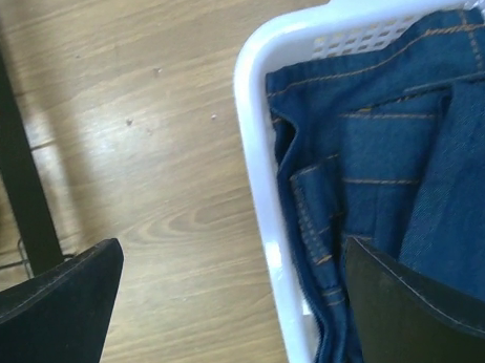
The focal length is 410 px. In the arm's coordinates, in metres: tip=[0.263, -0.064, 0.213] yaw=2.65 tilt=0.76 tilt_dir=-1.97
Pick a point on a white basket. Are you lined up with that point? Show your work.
White basket: at (360, 21)
Where the gripper would land if lowered straight down: (250, 209)
Offset right in the image: about 0.061 m
Offset up in the image: about 0.104 m
Image right, in the arm's axes = (cos(yaw), sin(yaw)) = (cos(2.65), sin(2.65)) = (-0.882, 0.472)
Image up, in the arm's axes = (-sin(yaw), cos(yaw)) = (-0.472, -0.882)
Move = offset right * image right + offset up * image up = 0.061 * (-0.882, 0.472) + 0.104 * (-0.472, -0.882) = (-0.103, -0.063) m
New position = tip + move = (0.263, -0.064) + (-0.103, -0.063) = (0.160, -0.127) m
Distance to move = sqrt((-0.103)^2 + (-0.063)^2) = 0.121 m
Lined up (within 0.02 m)? 0.121 >= 0.02, so no
